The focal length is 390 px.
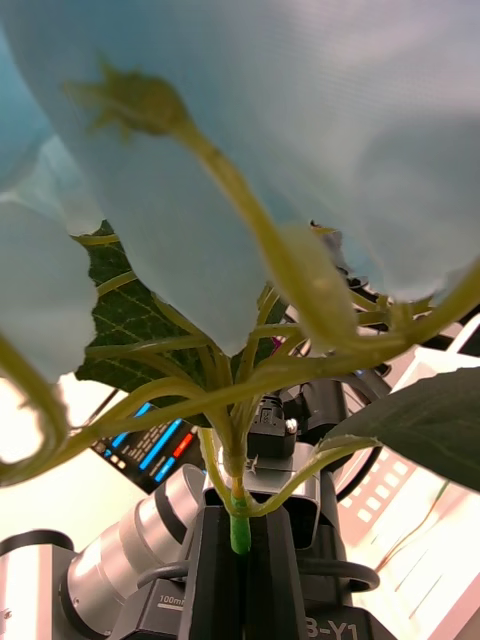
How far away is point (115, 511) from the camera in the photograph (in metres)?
1.663

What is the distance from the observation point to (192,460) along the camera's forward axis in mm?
1748

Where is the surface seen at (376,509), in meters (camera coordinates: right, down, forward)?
(0.236, 0.314, 0.651)

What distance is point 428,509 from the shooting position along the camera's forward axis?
56.1 cm

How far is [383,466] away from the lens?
0.653 metres

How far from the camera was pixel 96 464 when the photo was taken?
168.8 cm

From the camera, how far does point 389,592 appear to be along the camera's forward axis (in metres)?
0.523

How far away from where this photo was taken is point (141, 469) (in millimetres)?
1698

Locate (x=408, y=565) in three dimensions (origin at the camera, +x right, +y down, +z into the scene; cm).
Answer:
(23.4, 33.0, 52.5)

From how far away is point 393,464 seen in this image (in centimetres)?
65.0

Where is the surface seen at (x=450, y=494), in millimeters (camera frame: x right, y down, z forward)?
(301, 242, 542)

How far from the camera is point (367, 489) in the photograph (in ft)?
2.145
